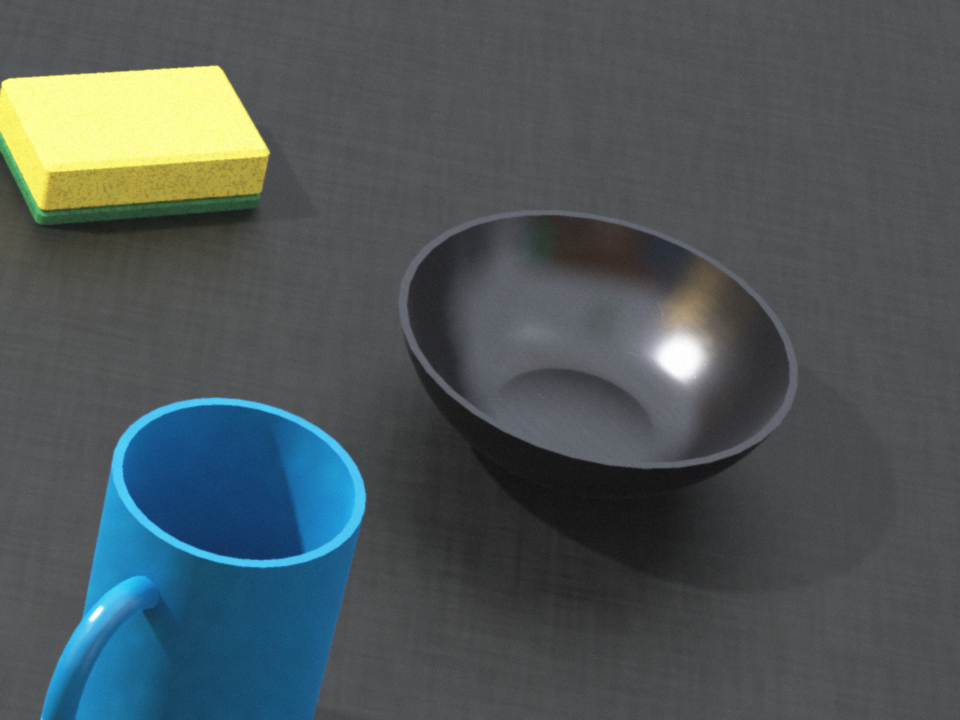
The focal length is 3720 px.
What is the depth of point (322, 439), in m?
1.118
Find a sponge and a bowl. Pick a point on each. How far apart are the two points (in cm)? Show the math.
Sponge: pixel (130, 145), depth ≈ 136.4 cm
Bowl: pixel (594, 352), depth ≈ 136.0 cm
Offset in the image plane ≈ 18.6 cm
Depth offset = 136.4 − 136.0 = 0.4 cm
Total distance = √(offset in the image plane² + depth offset²) = √(18.6² + 0.4²) = 18.6 cm
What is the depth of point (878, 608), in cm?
128.8
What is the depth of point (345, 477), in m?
1.112
